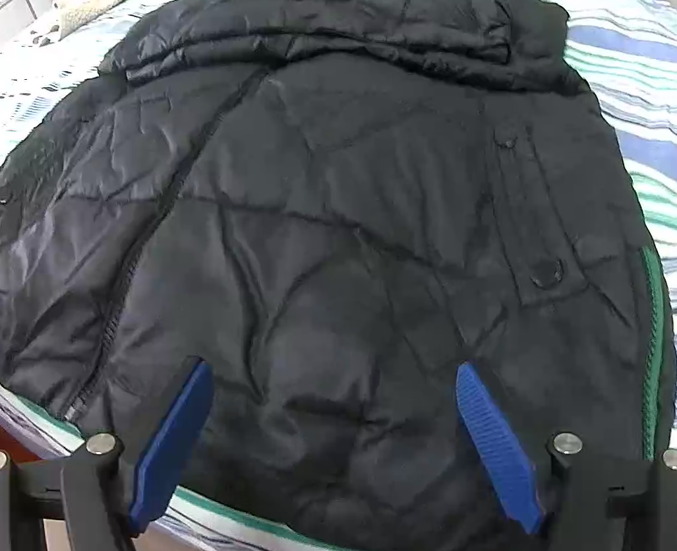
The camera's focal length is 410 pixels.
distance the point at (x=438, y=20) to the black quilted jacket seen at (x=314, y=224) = 225 millimetres
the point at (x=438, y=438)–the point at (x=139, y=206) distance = 180 millimetres
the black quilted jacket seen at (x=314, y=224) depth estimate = 178 millimetres
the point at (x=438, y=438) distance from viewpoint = 123 millimetres
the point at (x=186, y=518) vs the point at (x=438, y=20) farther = the point at (x=438, y=20)
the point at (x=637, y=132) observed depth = 256 millimetres
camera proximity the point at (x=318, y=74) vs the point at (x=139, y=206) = the point at (x=139, y=206)
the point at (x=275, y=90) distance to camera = 249 millimetres
